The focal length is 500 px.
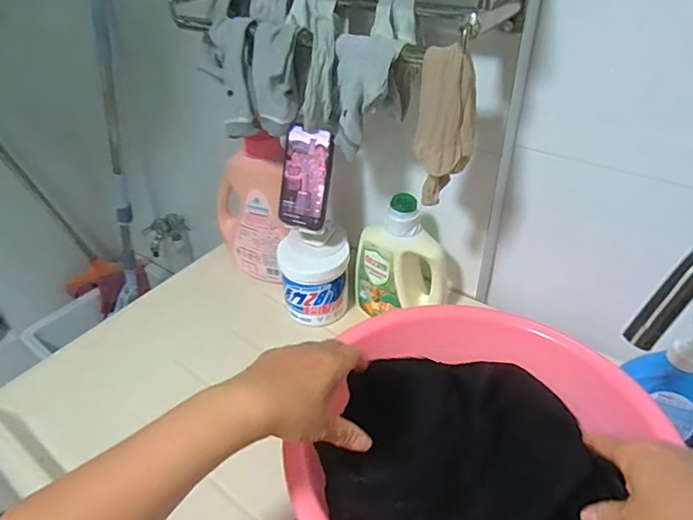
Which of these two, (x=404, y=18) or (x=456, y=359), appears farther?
(x=456, y=359)

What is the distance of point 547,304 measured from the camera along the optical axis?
0.80 meters

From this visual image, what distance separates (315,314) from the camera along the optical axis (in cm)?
81.5

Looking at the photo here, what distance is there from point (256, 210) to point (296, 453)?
448mm

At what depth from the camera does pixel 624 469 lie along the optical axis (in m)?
0.37

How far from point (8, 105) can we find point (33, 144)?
11.7 centimetres

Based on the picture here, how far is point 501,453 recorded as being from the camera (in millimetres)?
558

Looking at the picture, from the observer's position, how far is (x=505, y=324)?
25.22 inches

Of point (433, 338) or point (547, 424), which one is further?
point (433, 338)

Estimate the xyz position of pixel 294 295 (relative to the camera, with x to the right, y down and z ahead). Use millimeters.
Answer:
(-83, 56, 804)

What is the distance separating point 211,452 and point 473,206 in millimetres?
506

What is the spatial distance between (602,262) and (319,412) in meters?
0.53

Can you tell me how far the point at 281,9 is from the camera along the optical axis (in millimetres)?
659

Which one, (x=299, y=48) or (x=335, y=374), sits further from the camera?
(x=299, y=48)

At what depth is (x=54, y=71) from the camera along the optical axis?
139.0cm

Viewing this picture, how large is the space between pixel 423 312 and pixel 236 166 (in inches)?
14.87

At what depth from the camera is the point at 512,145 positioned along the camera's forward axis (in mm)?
665

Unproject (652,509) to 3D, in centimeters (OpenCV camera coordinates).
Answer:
(20.0, 16.4, 33.9)

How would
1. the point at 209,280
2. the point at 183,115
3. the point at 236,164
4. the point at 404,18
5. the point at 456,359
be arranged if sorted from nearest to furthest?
the point at 404,18, the point at 456,359, the point at 236,164, the point at 209,280, the point at 183,115

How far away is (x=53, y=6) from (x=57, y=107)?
0.897 feet

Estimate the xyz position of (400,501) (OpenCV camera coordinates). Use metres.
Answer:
(0.051, 0.230, 0.485)

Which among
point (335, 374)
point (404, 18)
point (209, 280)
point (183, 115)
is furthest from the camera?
point (183, 115)

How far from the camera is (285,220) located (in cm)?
75.6
